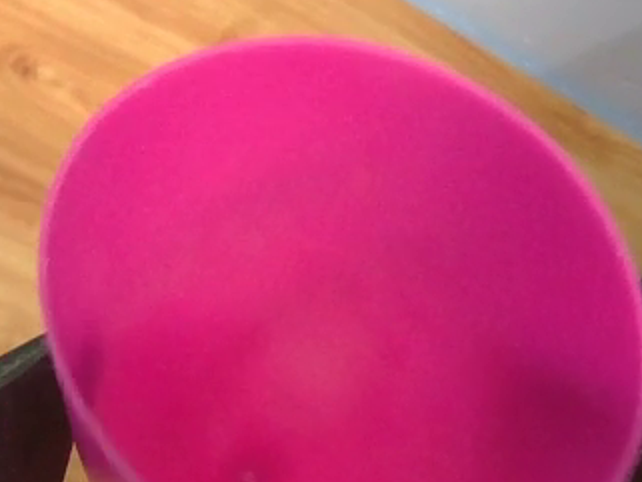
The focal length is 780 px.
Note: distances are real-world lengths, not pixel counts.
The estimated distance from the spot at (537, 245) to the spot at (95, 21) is 249 mm.
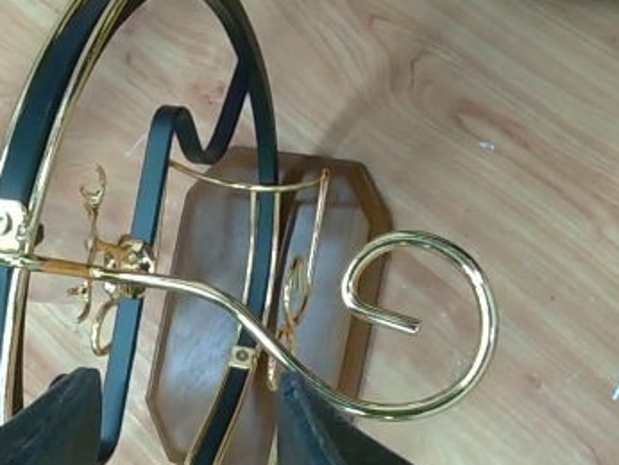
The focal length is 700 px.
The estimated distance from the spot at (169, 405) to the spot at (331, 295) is 135 mm.
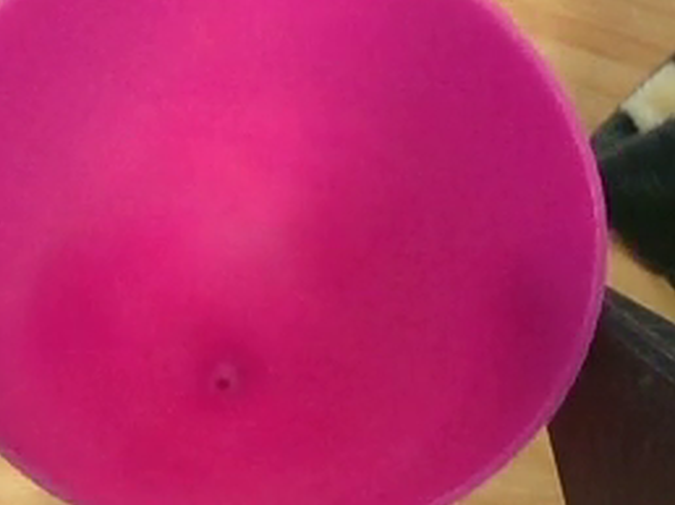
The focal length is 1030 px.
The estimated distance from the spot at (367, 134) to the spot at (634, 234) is 159 mm.
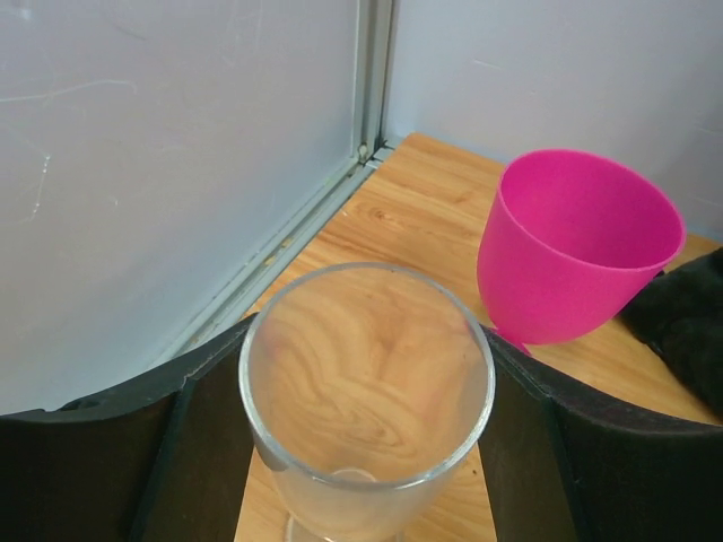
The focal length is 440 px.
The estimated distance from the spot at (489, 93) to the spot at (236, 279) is 320 mm.
